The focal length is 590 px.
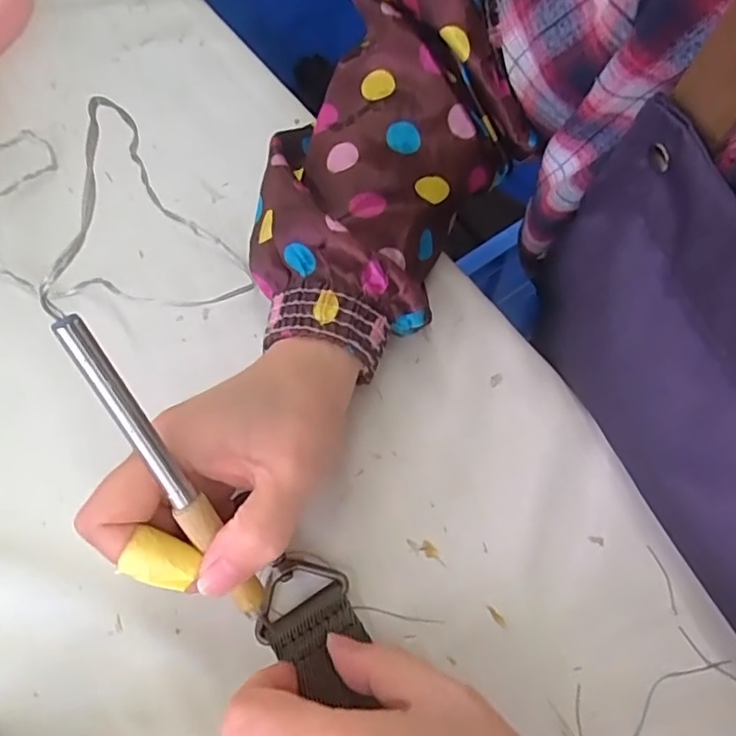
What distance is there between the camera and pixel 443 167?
291 mm

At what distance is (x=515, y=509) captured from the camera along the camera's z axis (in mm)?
264

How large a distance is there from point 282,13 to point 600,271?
1.18 metres

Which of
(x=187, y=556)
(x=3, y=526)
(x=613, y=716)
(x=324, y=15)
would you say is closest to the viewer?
(x=187, y=556)

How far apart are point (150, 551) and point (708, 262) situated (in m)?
0.22

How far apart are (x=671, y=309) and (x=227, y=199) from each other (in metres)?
0.26

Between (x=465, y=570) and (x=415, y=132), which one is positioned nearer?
(x=465, y=570)

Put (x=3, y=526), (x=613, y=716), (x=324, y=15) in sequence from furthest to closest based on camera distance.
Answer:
(x=324, y=15) > (x=3, y=526) > (x=613, y=716)

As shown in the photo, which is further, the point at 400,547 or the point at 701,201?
the point at 400,547

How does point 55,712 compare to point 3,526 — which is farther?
point 3,526

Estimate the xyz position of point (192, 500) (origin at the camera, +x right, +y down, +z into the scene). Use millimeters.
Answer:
(-60, 45, 201)

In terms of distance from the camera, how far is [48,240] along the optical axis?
35.6 cm

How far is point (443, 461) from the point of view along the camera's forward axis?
0.28 metres

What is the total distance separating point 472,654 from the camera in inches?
9.40

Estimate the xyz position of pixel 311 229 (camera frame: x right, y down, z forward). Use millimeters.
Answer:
(-25, -60, 255)

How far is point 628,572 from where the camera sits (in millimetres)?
246

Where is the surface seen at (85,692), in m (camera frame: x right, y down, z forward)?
(-0.115, 0.132, 0.239)

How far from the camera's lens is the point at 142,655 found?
24.4cm

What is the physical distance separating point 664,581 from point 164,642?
210mm

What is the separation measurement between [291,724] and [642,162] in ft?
0.81

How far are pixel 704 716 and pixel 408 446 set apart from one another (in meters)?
0.15

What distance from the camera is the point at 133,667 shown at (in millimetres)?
242

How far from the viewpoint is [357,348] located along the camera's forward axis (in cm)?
25.6
